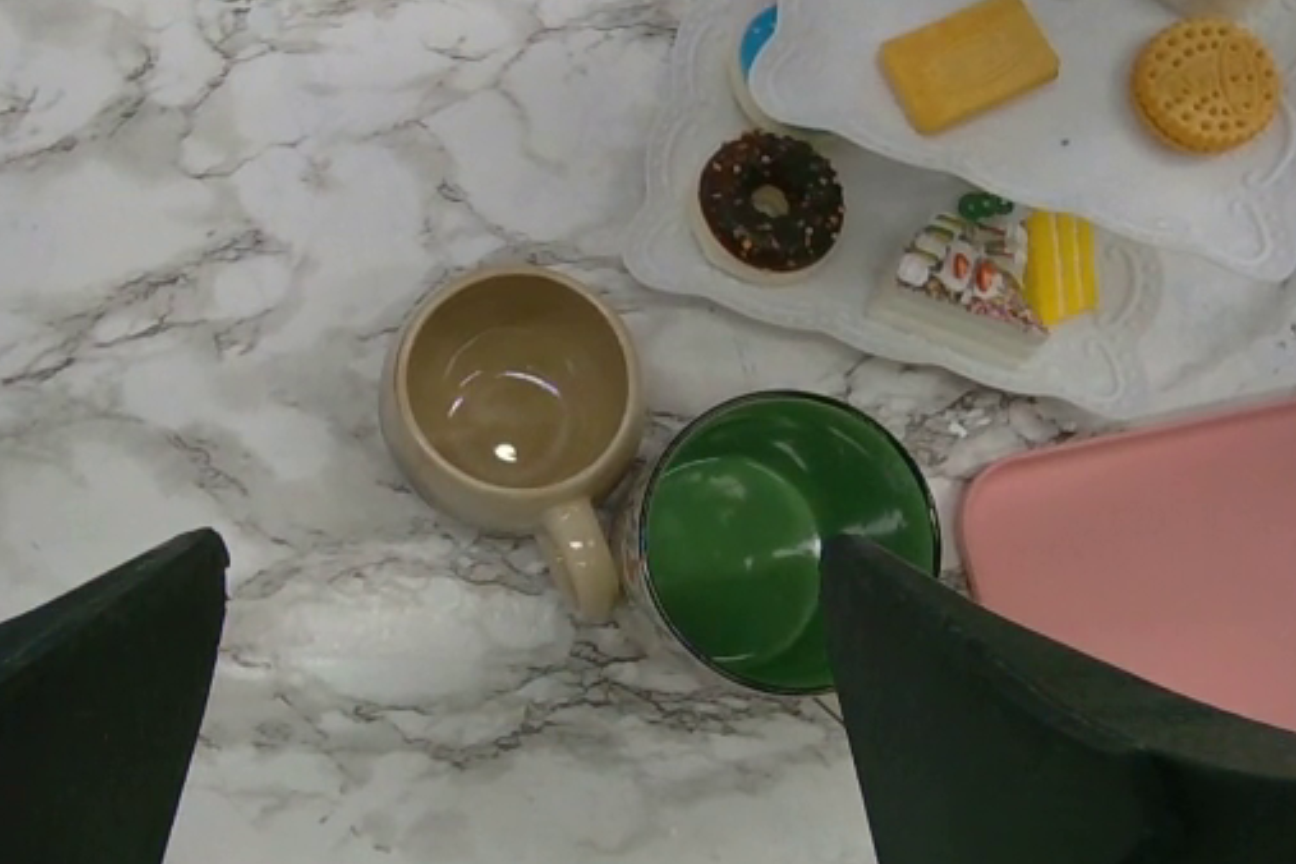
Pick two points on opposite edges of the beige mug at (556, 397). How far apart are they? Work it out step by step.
Physical size ≈ 9.2 cm
Edges: (466, 523), (614, 318)
Apparent size = √((614 − 466)² + (523 − 318)²) = 253 px
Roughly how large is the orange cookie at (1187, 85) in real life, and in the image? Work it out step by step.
Physical size ≈ 5.0 cm
Edges: (1133, 85), (1279, 85)
Apparent size = 1279 − 1133 = 146 px
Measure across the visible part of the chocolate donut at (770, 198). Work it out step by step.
Physical size ≈ 6.3 cm
Edges: (702, 182), (839, 224)
Apparent size = √((839 − 702)² + (224 − 182)²) = 143 px
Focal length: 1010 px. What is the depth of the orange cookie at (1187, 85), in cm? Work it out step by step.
Distance from the camera = focal length × physical size / apparent size = 1010 × 5.0 / 146 = 34.6 cm
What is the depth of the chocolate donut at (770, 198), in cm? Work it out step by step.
Distance from the camera = focal length × physical size / apparent size = 1010 × 6.3 / 143 = 44.5 cm
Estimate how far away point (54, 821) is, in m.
0.10
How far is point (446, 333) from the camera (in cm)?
37.7
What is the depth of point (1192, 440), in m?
0.47
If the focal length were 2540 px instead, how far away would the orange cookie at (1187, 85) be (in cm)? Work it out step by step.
Distance from the camera = focal length × physical size / apparent size = 2540 × 5.0 / 146 = 87.0 cm
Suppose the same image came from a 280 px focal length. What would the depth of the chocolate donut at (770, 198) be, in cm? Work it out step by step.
Distance from the camera = focal length × physical size / apparent size = 280 × 6.3 / 143 = 12.3 cm
